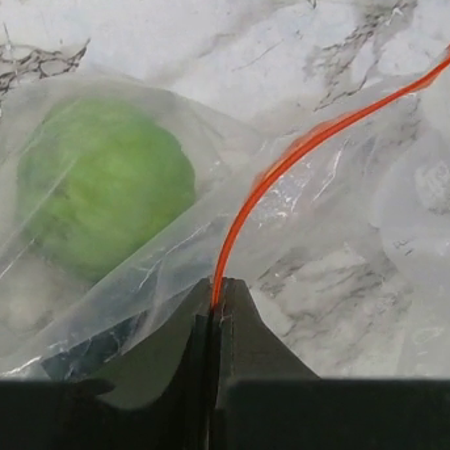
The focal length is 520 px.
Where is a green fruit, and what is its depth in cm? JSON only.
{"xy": [105, 179], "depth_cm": 20.2}
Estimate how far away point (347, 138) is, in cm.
28.8
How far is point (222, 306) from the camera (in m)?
0.12
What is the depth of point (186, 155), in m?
0.25
